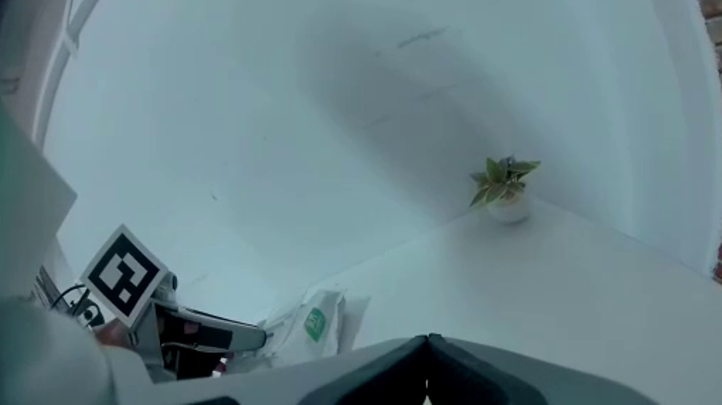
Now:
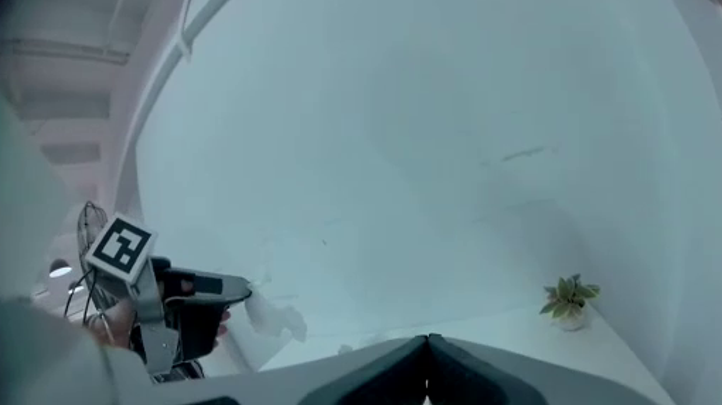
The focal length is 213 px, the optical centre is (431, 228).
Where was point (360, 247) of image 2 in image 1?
[254, 187]
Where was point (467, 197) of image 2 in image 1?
[363, 94]
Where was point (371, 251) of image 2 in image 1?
[267, 188]
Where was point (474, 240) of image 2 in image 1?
[381, 143]
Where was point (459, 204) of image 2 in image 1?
[355, 104]
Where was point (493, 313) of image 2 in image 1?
[424, 232]
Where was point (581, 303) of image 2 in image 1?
[520, 185]
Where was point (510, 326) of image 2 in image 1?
[443, 238]
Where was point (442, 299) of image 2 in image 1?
[360, 227]
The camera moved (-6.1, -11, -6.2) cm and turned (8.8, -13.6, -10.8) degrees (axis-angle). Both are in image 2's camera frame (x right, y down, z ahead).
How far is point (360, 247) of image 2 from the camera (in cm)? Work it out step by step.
In image 1: (254, 187)
Lens distortion: too large to triangulate
Depth by eye ≈ 44.9 cm
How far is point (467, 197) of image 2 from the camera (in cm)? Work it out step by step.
In image 1: (363, 94)
Lens distortion: too large to triangulate
Depth by eye ≈ 39.3 cm
